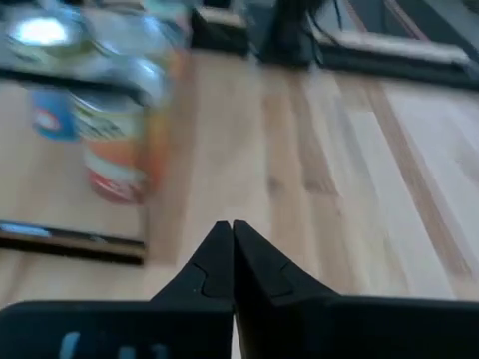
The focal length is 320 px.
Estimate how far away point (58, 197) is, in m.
0.267
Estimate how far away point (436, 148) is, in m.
0.448
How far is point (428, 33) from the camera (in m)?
2.924
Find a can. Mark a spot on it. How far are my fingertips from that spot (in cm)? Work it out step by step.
Where the fingertips would meet: pixel (225, 237), depth ≈ 10.9 cm
Can: pixel (122, 128), depth ≈ 20.9 cm
Forward = object depth − fingertip depth = 20.9 − 10.9 = 10.0 cm
Right of the fingertips ≈ -5.7 cm
Down from the fingertips ≈ -5.4 cm
Total distance = √(forward² + right² + down²) = √(10.0² + (-5.7)² + (-5.4)²) = 12.7 cm
